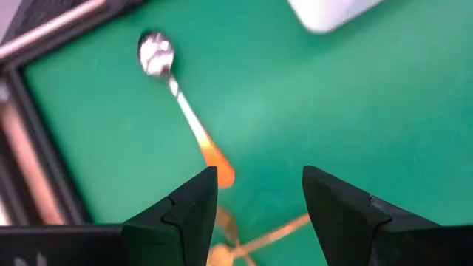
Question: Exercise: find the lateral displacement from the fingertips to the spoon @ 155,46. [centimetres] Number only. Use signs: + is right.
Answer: -10.7

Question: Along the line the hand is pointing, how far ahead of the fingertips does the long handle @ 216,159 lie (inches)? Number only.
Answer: 5.7

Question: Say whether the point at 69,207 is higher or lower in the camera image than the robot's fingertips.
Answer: lower

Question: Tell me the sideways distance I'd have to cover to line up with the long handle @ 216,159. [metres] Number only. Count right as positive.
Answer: -0.036

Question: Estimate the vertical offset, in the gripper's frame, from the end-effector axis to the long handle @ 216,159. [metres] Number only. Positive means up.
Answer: -0.062

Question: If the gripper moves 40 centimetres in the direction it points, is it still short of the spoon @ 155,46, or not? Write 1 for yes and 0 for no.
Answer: 0

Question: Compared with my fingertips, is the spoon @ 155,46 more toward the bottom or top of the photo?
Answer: top

